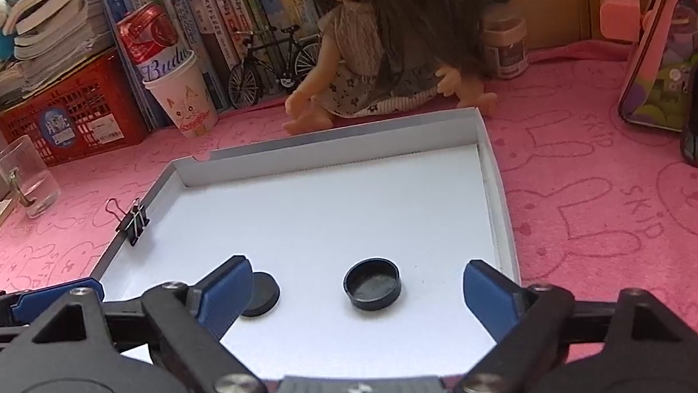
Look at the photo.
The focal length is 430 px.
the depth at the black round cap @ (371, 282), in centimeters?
24.9 cm

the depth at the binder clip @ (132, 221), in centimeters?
32.8 cm

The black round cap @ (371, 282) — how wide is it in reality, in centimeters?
3.4 cm

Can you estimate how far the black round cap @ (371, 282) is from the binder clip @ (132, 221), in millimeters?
221 mm

